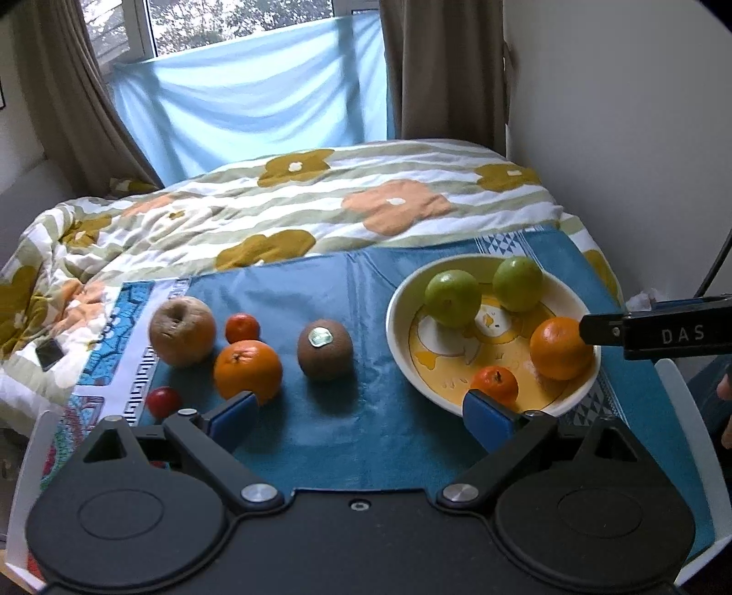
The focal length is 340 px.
| the spot at (331, 88) or the spot at (588, 179) farther away | The spot at (331, 88). |
| the spot at (121, 101) z-depth | 110 centimetres. |
| the spot at (525, 211) depth estimate | 77 centimetres. |
| the spot at (398, 100) depth (from camera) | 127 centimetres. |
| distance from the spot at (331, 88) to the spot at (121, 101) | 105 centimetres. |
| the spot at (116, 148) distance to camera | 119 centimetres. |
